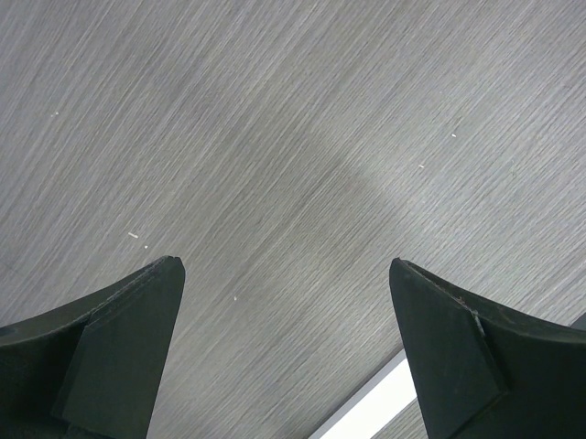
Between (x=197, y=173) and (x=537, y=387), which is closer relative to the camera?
(x=537, y=387)

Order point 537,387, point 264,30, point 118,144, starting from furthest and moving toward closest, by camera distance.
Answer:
point 118,144 > point 264,30 > point 537,387

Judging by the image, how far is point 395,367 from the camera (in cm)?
29.8

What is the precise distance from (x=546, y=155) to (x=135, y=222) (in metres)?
0.36

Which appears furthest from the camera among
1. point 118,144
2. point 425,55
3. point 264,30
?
point 118,144

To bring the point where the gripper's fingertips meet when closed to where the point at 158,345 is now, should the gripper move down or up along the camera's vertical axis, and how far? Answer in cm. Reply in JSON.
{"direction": "down", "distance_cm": 2.4}

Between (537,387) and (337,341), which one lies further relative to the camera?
(337,341)

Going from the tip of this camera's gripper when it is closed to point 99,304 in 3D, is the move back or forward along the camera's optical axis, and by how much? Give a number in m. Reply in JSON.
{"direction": "back", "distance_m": 0.057}

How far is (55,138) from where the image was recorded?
0.36 metres

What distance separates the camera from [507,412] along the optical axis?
71 mm

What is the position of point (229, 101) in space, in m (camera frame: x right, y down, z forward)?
(-0.058, -0.108, 0.320)

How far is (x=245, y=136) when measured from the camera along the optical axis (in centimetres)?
32.1

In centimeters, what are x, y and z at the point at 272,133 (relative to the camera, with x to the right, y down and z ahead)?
(-1.9, -7.8, 31.6)

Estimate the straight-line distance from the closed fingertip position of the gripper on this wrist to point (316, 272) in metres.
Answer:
0.18

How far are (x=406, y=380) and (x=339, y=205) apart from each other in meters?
0.16

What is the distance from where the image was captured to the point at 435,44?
0.935ft

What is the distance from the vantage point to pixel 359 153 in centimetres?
30.4

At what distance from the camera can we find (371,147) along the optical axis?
0.30 meters

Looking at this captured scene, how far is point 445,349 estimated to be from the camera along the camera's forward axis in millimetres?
97

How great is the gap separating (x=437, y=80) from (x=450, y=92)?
1.4 cm

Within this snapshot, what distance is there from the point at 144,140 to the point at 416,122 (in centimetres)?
24.7

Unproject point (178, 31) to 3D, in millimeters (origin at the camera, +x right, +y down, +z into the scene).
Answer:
(-105, -172, 323)

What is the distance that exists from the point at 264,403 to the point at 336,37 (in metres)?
0.34

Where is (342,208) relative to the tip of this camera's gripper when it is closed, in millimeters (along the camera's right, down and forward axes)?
(46, -30, 162)

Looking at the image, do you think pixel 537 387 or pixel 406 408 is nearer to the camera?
pixel 537 387

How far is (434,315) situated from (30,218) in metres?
0.41

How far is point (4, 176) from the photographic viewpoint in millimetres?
373
